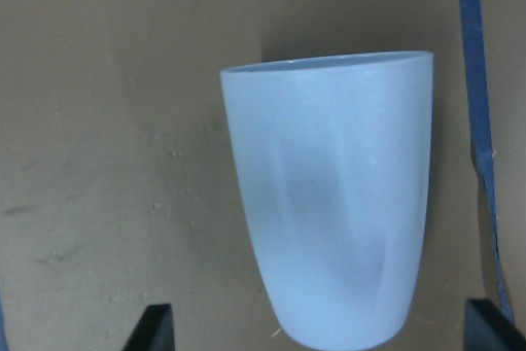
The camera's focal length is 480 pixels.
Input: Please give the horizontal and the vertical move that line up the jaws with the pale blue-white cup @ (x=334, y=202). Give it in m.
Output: 0.007 meters to the right / 0.035 meters up
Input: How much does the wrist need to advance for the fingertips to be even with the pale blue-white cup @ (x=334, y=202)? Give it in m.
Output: 0.010 meters
